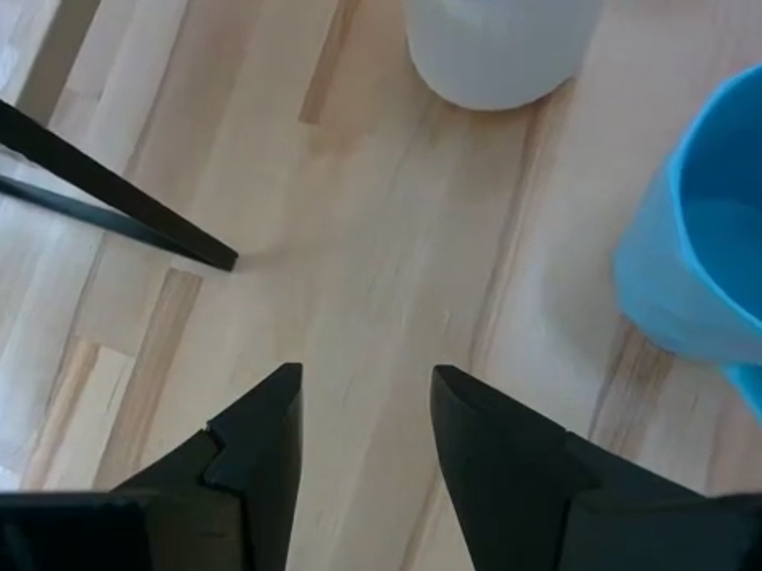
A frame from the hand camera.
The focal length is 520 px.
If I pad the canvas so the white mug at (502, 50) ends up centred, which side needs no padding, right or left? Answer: left
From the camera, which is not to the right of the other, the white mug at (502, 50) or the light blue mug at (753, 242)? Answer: the white mug
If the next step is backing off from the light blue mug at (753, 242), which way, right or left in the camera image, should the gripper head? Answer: left
